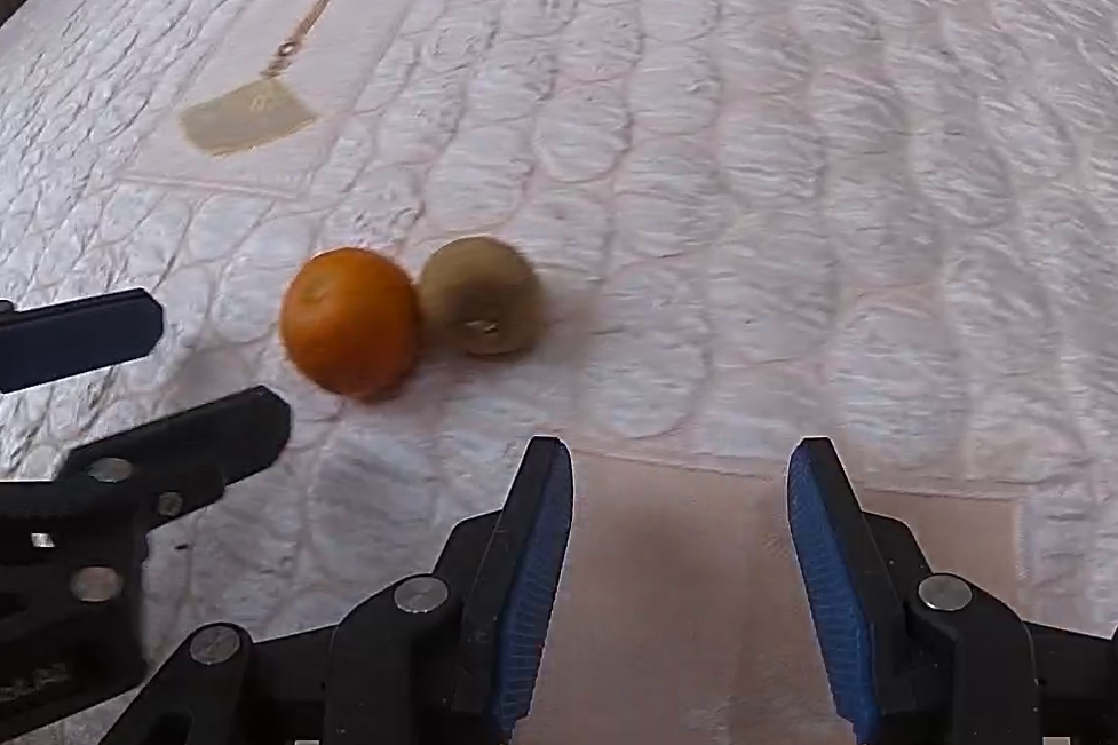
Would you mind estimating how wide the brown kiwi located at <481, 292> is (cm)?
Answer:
The real width of the brown kiwi located at <481, 292> is roughly 2.7 centimeters.
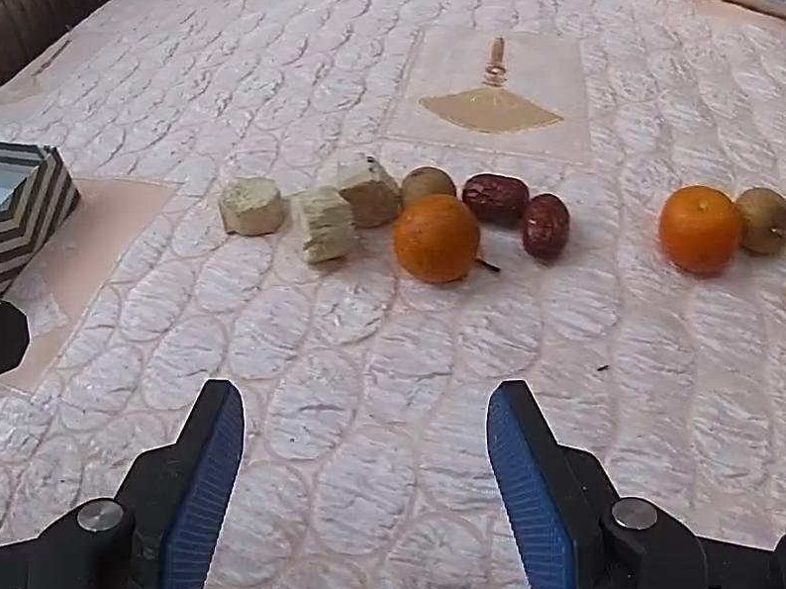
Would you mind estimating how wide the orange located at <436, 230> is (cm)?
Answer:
The real width of the orange located at <436, 230> is roughly 3.1 centimeters.
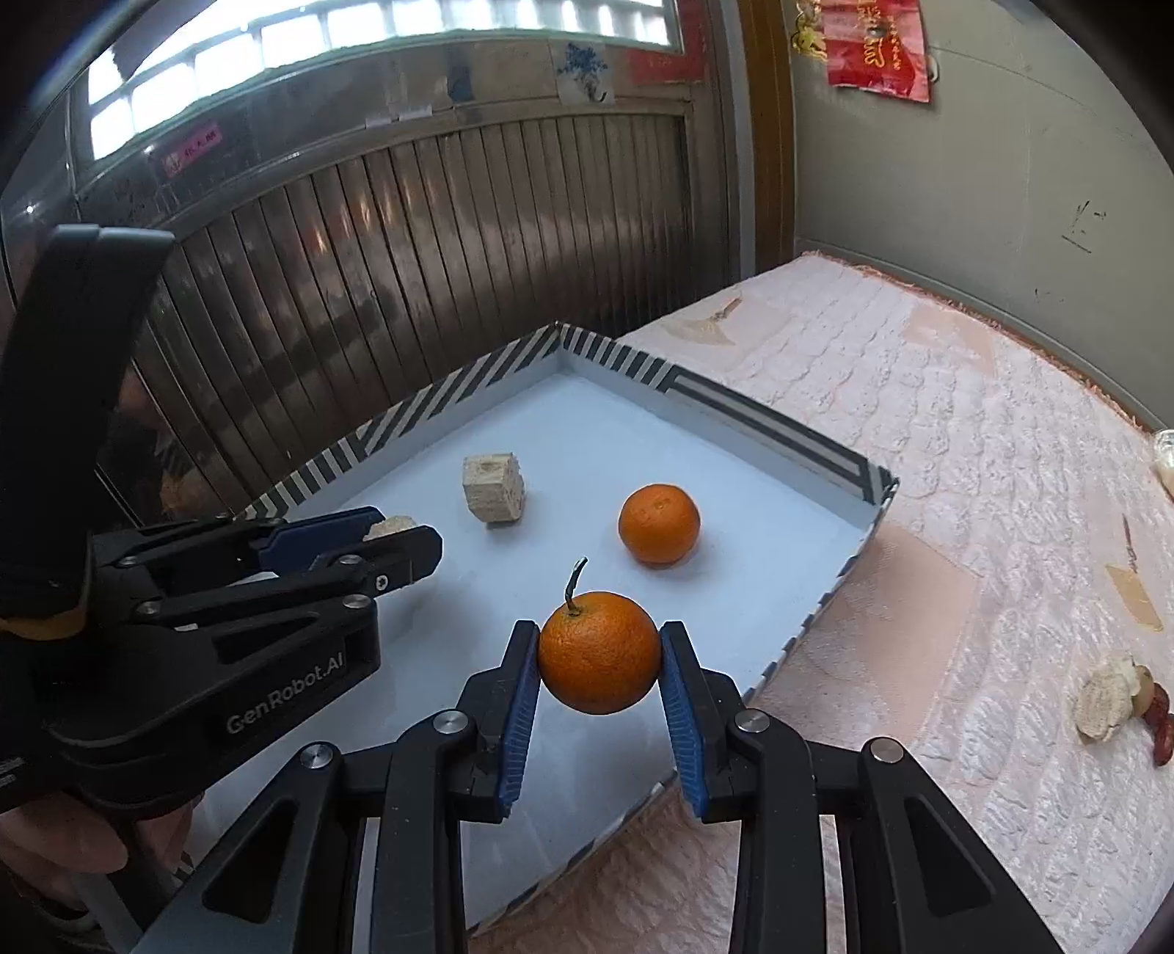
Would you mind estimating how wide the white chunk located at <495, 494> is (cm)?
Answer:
The real width of the white chunk located at <495, 494> is roughly 2.8 centimeters.
